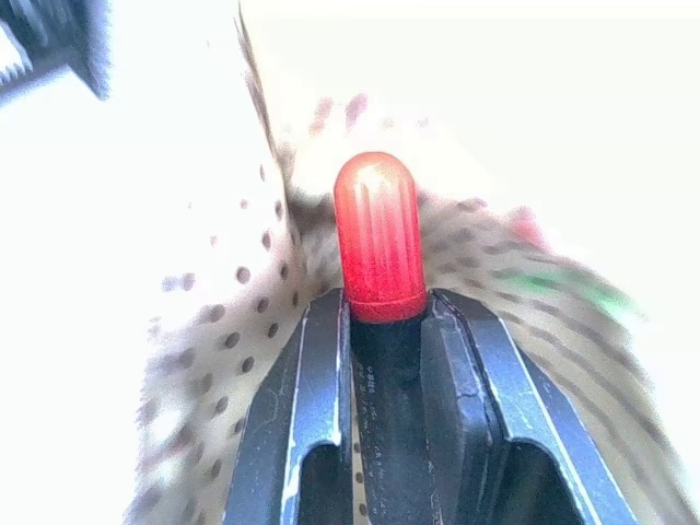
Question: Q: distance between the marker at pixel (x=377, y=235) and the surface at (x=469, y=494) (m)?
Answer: 0.047 m

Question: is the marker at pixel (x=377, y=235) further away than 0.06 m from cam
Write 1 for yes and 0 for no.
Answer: 1

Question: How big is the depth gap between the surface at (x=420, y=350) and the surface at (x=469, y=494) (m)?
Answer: 0.028 m

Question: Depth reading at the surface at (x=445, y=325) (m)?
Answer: 0.075 m

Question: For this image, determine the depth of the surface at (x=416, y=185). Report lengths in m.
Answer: 0.096 m

